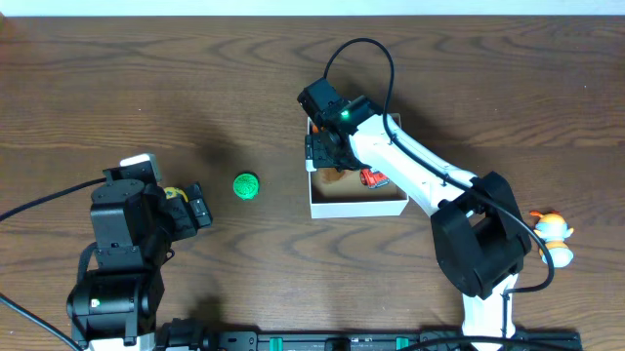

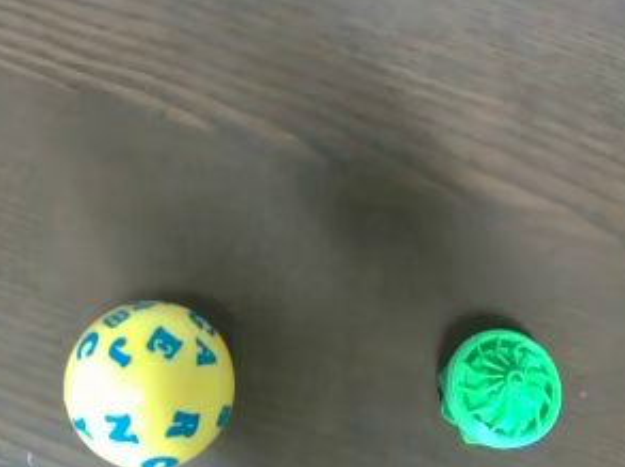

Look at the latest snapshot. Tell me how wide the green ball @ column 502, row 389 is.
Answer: 54 millimeters.
